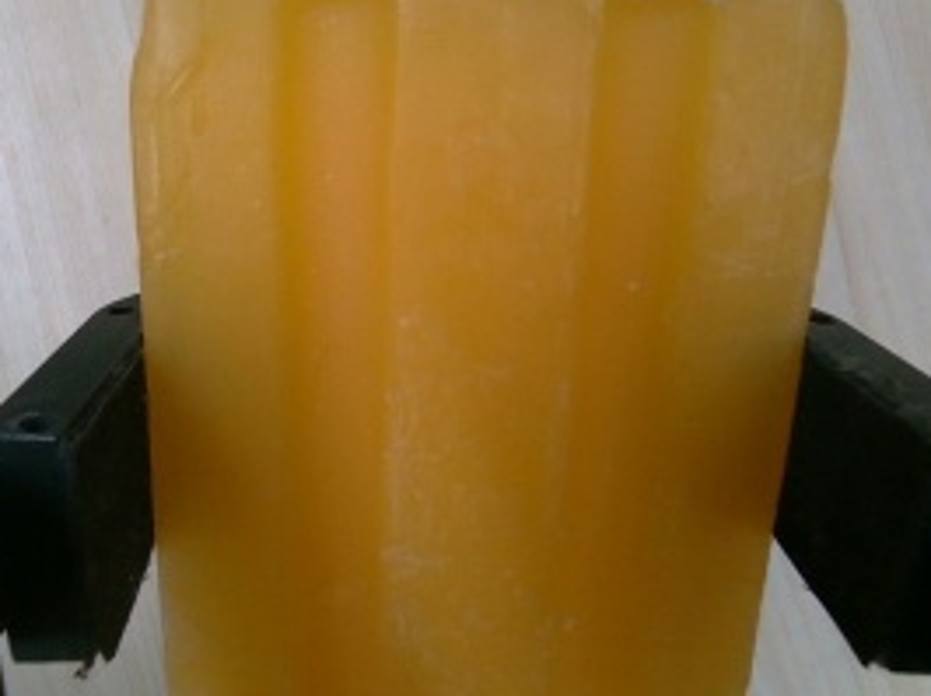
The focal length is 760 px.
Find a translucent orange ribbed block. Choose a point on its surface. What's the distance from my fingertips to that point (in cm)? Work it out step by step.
Where the fingertips would meet: at (440, 320), depth ≈ 11.2 cm
Translucent orange ribbed block: at (488, 330), depth ≈ 7.1 cm
Ahead = object depth − fingertip depth = 7.1 − 11.2 = -4.1 cm
Right of the fingertips ≈ 0.1 cm
Down from the fingertips ≈ -0.1 cm
Distance = √(ahead² + right² + down²) = √((-4.1)² + 0.1² + (-0.1)²) = 4.1 cm
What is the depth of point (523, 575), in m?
0.076
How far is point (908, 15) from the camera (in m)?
0.220
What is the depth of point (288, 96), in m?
0.069
